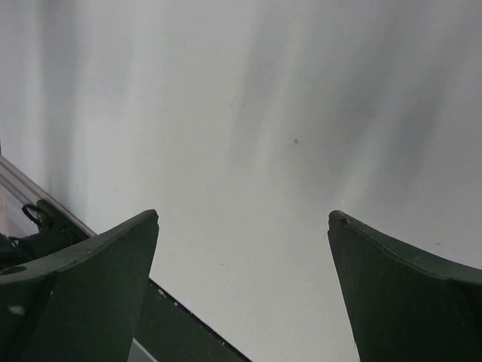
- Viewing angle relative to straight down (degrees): 36 degrees
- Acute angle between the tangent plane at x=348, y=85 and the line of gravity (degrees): 90 degrees
